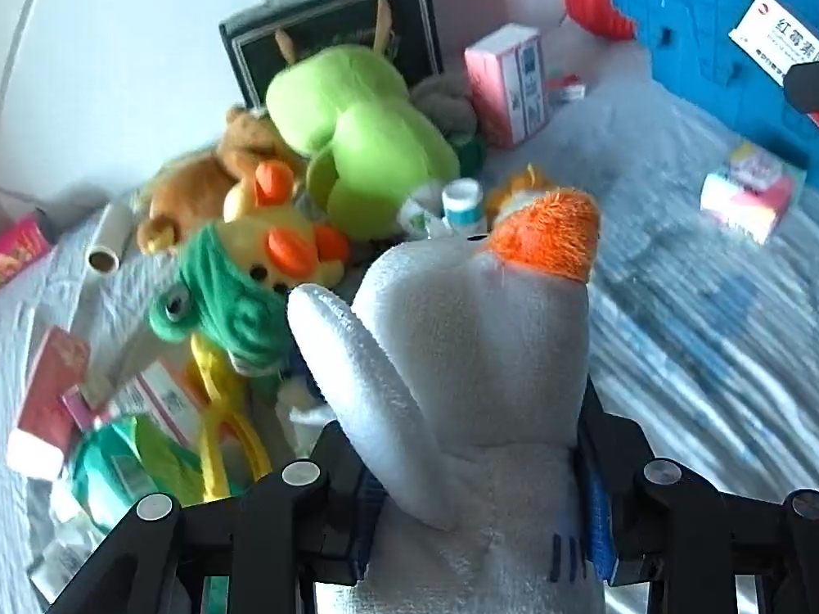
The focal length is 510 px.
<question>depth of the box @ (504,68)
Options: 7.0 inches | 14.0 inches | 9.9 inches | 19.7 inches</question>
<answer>19.7 inches</answer>
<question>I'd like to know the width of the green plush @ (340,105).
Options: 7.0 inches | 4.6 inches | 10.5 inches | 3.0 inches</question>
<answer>4.6 inches</answer>
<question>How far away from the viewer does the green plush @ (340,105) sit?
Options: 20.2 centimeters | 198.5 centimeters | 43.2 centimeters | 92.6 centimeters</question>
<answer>43.2 centimeters</answer>
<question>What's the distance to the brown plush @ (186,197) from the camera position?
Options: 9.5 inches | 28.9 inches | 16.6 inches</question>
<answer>16.6 inches</answer>
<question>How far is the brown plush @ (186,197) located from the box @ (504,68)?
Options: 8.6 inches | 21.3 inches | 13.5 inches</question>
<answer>13.5 inches</answer>
